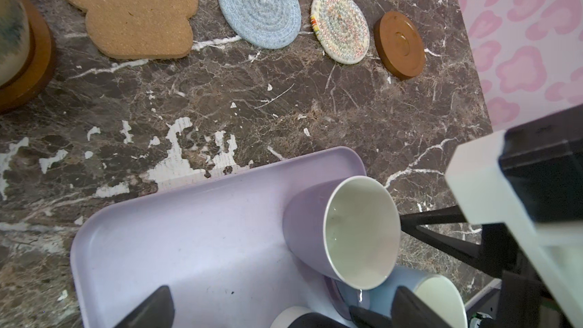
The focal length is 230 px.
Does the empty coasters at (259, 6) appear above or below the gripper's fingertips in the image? The empty coasters at (259, 6) appears above the gripper's fingertips in the image.
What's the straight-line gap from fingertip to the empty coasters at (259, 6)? The gap between the jaw tips and the empty coasters at (259, 6) is about 0.301 m.
